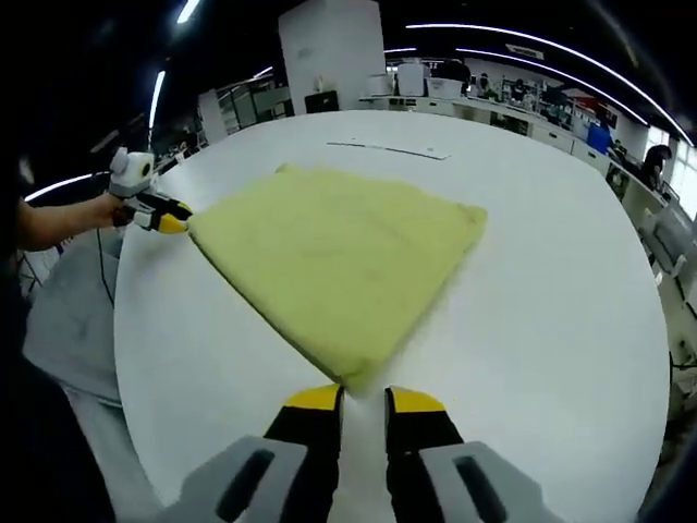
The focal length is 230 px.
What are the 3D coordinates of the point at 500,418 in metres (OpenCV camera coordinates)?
(0.082, 0.081, 0.097)

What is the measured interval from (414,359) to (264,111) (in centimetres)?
607.0

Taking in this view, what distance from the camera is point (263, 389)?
0.126 m

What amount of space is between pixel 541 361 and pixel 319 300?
16.8 centimetres

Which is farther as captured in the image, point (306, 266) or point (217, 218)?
point (217, 218)

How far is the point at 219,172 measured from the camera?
501 mm

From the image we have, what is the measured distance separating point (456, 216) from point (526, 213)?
0.363 ft

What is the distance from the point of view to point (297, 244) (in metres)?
0.212

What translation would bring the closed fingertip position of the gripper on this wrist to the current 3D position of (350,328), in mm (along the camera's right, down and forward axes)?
(-17, -23, 21)

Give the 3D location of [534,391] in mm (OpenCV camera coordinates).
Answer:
(111, 71, 101)

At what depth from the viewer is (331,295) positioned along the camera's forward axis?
168 mm

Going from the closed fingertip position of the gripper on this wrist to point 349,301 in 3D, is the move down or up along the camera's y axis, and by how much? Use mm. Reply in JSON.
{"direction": "up", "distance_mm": 40}

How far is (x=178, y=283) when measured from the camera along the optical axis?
0.675 feet

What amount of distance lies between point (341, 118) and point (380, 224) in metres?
0.842

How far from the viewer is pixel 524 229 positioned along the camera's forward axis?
0.671 feet

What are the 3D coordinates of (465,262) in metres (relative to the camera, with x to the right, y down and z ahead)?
(0.091, -0.015, 0.181)

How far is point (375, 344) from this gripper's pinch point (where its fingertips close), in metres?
0.019

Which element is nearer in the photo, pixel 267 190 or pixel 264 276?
pixel 264 276

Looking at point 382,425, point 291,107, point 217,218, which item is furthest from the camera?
point 291,107

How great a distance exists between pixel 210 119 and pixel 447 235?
641.3cm

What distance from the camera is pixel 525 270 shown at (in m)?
0.167

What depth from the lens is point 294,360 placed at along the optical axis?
13.9 centimetres

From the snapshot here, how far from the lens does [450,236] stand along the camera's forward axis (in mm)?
197

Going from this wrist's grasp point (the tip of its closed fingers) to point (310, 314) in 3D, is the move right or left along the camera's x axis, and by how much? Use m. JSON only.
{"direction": "left", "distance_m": 0.045}

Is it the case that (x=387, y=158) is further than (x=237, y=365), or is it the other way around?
(x=387, y=158)

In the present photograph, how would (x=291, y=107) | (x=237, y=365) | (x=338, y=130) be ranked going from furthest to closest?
1. (x=291, y=107)
2. (x=338, y=130)
3. (x=237, y=365)

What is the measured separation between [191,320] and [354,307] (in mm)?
153
